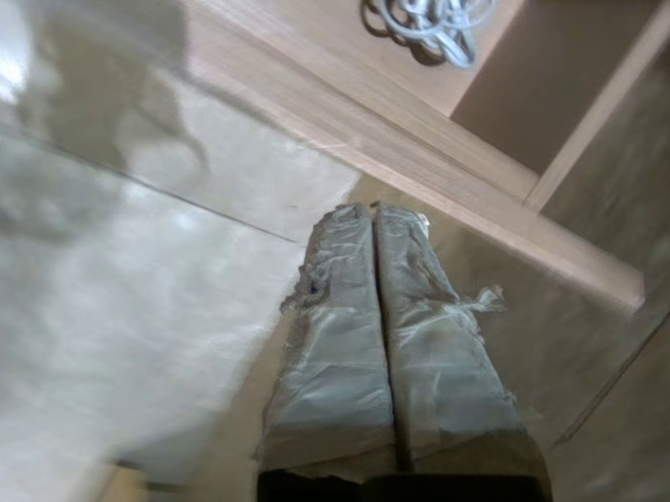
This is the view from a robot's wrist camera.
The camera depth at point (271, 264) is 712 mm.
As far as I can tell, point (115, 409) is 757 mm from the camera.
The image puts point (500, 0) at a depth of 383 mm.
